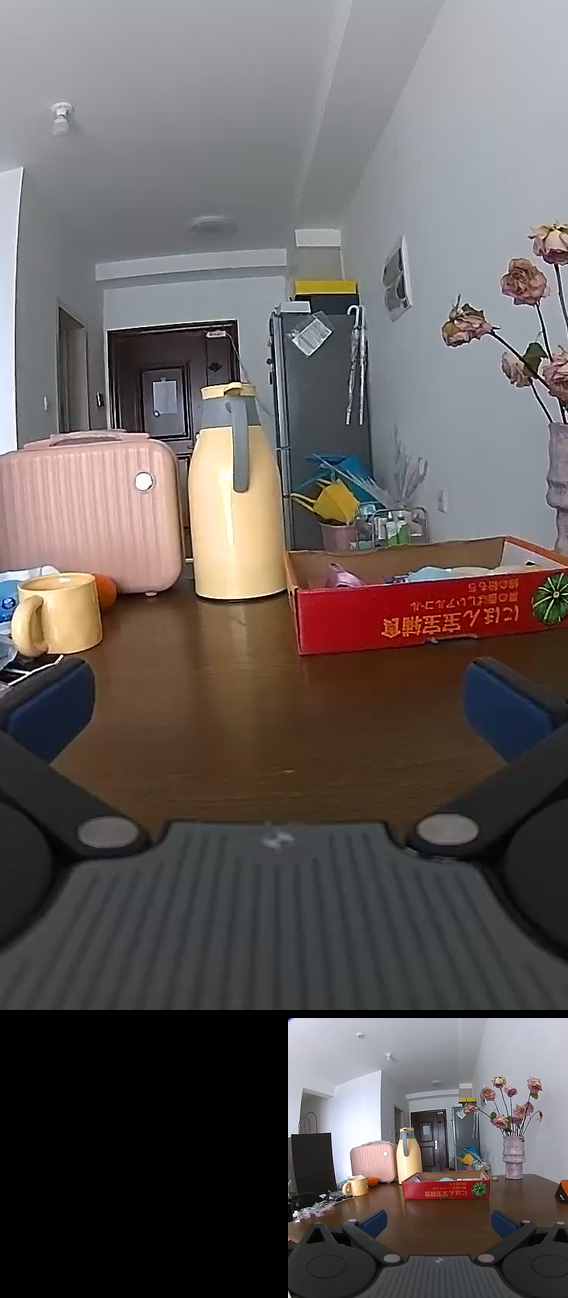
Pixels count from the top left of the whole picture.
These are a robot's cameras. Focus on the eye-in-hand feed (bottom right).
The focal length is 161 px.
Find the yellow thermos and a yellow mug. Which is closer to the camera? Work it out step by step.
Yellow thermos: pixel (408, 1158), depth: about 82.6 cm
Yellow mug: pixel (356, 1186), depth: about 66.7 cm
Depths: 66.7 < 82.6
Answer: yellow mug
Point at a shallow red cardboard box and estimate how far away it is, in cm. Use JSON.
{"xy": [446, 1190], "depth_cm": 57.3}
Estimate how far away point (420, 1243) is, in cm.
31.2
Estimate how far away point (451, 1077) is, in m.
3.448
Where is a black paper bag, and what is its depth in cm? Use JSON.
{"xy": [313, 1162], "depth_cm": 57.9}
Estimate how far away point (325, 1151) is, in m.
0.647
